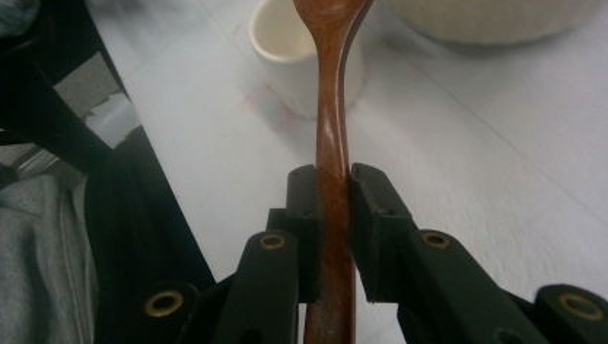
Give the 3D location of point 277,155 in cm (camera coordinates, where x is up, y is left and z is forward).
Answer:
(1.2, 1.9, 23.2)

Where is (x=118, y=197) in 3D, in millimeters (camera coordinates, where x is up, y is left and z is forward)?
(-28, 204, 348)

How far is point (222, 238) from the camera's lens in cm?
22.0

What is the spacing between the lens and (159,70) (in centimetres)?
29.8

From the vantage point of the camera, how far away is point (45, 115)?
42.3cm

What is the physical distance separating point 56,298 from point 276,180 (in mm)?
233

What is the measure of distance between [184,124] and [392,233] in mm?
234

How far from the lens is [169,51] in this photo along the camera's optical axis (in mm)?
303

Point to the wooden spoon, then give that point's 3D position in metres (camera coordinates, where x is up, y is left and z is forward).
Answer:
(334, 130), at (0.012, -0.009, 0.094)

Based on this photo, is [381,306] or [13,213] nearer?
[381,306]

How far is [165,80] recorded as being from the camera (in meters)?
0.291

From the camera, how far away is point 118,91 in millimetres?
1170

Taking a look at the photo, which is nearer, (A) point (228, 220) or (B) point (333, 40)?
(B) point (333, 40)

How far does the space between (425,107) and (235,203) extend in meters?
0.148

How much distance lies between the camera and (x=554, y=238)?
0.168 m

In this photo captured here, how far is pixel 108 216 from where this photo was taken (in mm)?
338

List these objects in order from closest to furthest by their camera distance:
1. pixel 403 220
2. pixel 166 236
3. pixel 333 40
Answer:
pixel 403 220
pixel 333 40
pixel 166 236

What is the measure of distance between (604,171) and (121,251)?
0.384 m
